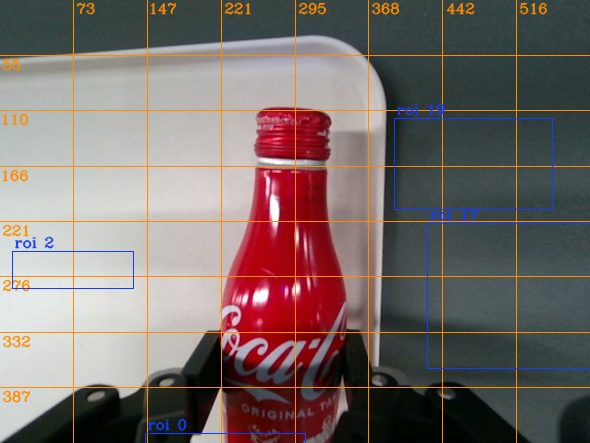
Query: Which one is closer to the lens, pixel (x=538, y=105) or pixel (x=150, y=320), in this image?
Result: Pixel (x=538, y=105), it seems.
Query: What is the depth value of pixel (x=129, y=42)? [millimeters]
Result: Roughly 195 millimeters.
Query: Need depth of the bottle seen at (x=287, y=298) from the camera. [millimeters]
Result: I'd say 120 millimeters.
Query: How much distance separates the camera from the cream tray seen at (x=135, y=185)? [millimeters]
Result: Roughly 202 millimeters.
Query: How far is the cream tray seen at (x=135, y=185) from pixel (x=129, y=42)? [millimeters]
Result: Around 76 millimeters, point to point.
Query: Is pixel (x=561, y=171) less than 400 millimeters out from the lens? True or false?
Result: true
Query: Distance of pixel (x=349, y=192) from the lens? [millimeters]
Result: 179 millimeters or so.
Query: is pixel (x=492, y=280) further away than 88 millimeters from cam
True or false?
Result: true
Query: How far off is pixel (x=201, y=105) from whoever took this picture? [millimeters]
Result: 190 millimeters.
